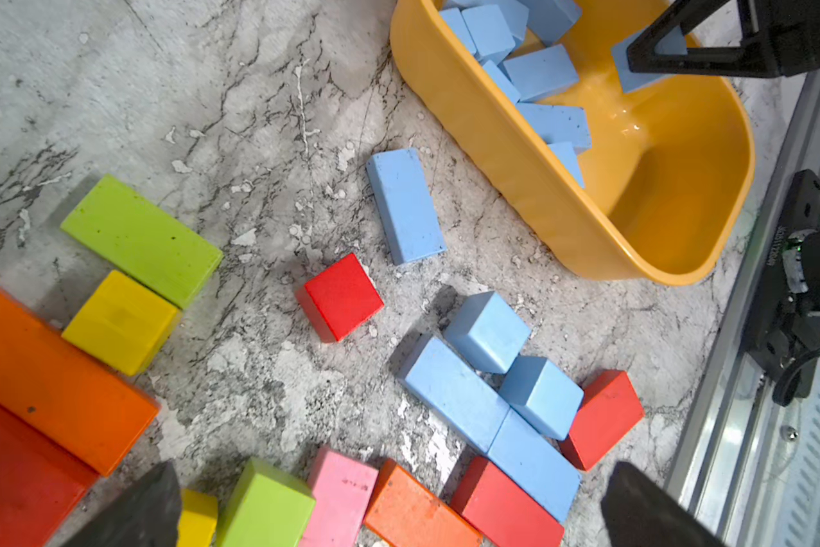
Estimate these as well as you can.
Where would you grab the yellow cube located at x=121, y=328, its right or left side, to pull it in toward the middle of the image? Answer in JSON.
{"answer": "right"}
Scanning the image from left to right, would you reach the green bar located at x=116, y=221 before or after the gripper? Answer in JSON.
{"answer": "before"}
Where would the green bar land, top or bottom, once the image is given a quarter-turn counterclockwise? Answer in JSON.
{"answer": "bottom"}
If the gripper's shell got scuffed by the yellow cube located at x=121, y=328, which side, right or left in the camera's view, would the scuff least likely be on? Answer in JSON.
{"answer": "right"}
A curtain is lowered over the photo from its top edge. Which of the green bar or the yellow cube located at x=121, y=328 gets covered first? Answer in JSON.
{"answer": "the green bar"}
